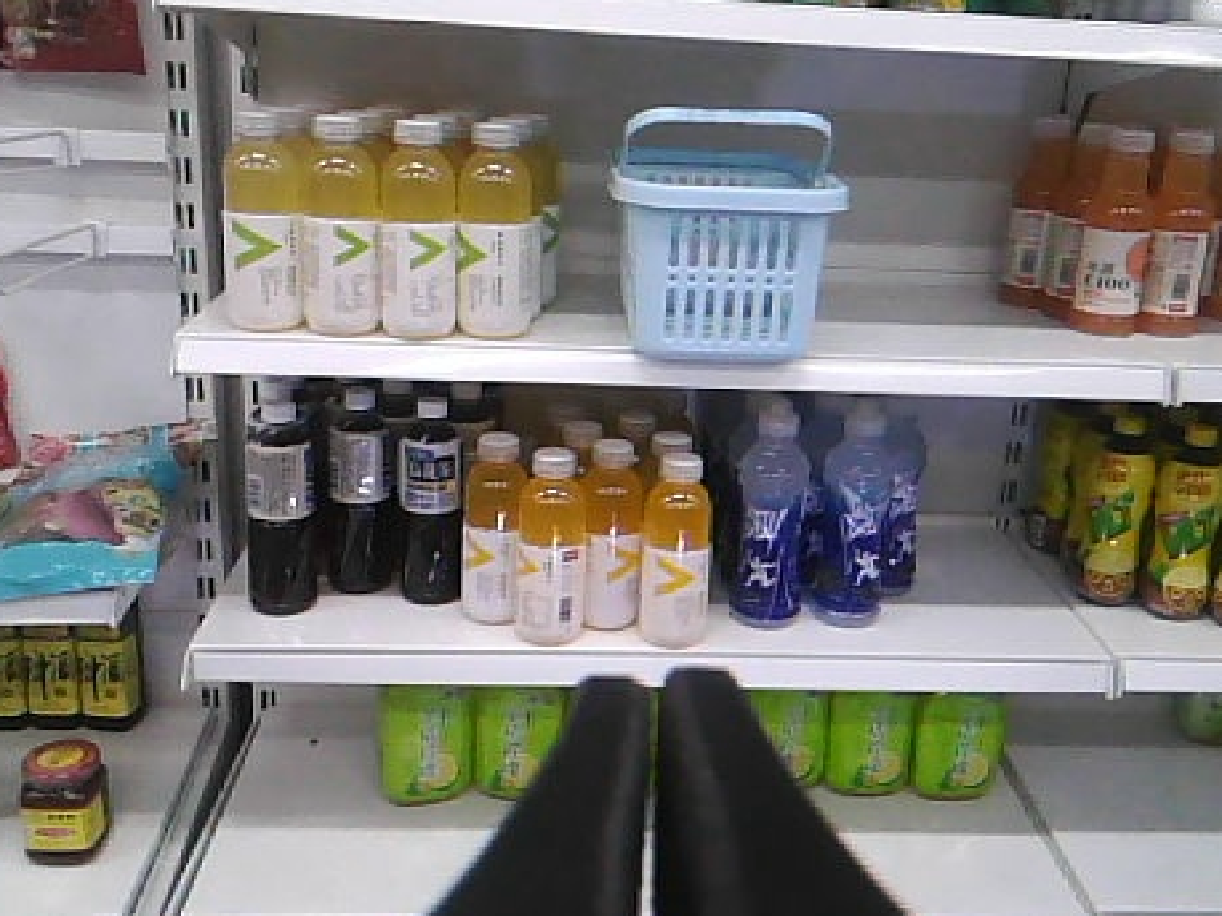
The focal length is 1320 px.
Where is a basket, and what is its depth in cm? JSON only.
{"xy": [725, 227], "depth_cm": 107.7}
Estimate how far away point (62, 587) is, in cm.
107.5
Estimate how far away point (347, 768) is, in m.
1.475
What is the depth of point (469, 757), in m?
1.431
